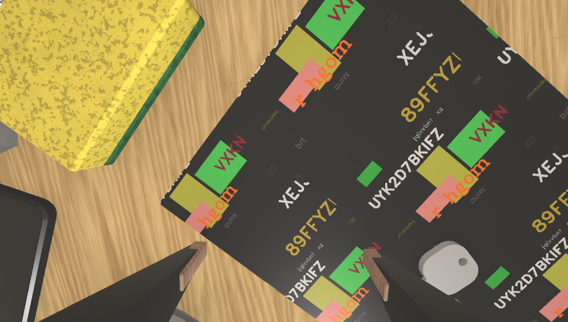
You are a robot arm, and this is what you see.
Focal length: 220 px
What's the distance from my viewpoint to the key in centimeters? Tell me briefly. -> It's 10.1 cm away.
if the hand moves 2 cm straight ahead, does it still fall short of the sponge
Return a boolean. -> False
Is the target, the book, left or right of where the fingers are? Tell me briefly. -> Right, judging by the image.
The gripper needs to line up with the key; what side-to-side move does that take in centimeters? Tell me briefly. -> Estimate: 7.6 cm to the right.
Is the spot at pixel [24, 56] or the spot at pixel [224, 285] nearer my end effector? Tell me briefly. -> the spot at pixel [224, 285]
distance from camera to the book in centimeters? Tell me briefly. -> It's 9.8 cm away.
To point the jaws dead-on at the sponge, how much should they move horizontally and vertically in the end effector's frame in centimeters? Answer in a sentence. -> The move is 9.1 cm to the left and 8.3 cm up.
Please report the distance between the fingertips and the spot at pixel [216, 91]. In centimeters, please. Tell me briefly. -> The gap is 9.4 cm.
